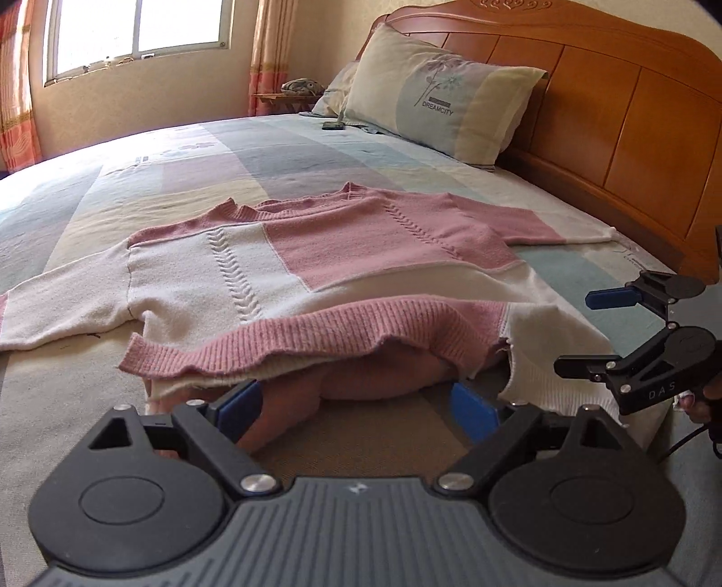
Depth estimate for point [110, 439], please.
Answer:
Approximately 7.2 cm.
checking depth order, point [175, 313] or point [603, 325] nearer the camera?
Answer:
Point [175, 313] is nearer.
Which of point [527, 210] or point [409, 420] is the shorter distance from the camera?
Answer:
Point [409, 420] is closest.
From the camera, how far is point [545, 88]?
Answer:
Maybe 71.7 cm.
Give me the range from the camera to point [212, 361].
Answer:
Its depth is about 17.7 cm.
